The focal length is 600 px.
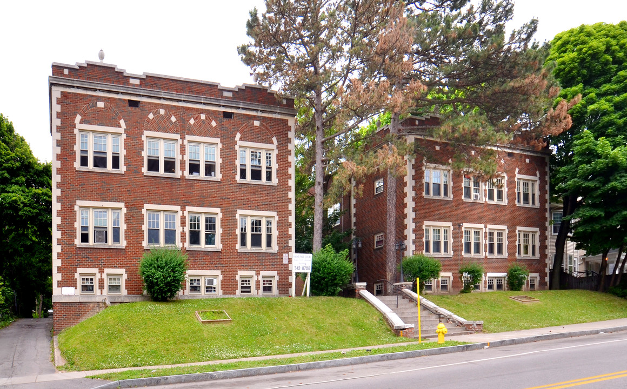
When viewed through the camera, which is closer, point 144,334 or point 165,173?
point 144,334

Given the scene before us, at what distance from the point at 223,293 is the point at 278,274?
2827mm

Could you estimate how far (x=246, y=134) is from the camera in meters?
28.4

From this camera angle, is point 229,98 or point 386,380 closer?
point 386,380

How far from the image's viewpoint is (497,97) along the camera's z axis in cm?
3106

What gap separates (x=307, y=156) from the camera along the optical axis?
106 ft

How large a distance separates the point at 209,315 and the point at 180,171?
7465 mm

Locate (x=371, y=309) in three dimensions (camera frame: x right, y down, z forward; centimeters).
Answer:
(245, 487, 2538)

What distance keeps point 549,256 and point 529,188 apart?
4.86 meters

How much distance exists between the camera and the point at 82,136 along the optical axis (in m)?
25.6

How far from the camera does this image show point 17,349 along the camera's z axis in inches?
837

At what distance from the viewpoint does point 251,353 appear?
1931cm

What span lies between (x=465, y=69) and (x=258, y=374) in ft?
66.6

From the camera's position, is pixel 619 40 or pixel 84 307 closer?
pixel 84 307

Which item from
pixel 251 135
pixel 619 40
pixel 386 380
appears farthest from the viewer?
pixel 619 40

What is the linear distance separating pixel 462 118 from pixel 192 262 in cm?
1445

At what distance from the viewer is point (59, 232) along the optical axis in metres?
24.7

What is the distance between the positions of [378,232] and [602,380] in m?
22.9

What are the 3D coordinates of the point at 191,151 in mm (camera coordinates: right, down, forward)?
(-5551, -1982, 27375)

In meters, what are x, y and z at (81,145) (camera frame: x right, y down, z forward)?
(-9.85, -2.08, 25.50)

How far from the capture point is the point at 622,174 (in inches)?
1216

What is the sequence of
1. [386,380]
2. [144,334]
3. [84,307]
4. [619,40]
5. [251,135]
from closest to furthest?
[386,380], [144,334], [84,307], [251,135], [619,40]

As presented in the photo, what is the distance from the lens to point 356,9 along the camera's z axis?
28.3m
